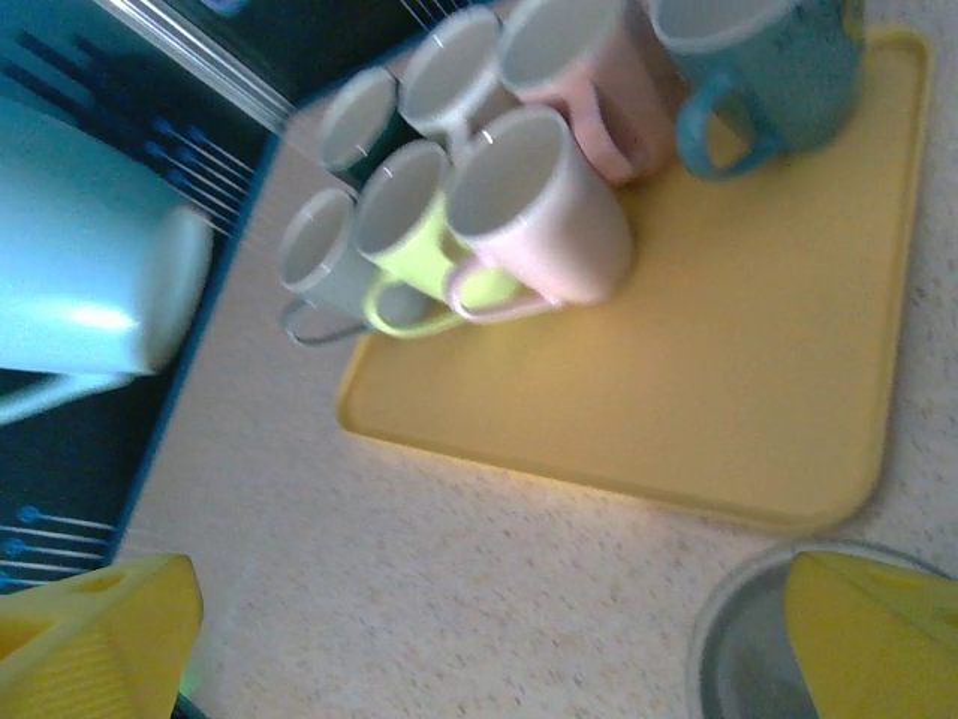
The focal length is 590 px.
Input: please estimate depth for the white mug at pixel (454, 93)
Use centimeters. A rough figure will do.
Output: around 37 cm
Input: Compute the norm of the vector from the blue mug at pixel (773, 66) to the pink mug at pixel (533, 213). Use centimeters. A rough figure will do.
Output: around 12 cm
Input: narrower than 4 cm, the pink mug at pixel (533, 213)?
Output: no
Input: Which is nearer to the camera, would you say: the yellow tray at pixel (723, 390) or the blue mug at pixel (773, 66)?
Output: the blue mug
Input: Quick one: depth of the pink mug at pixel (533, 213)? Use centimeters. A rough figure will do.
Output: around 28 cm
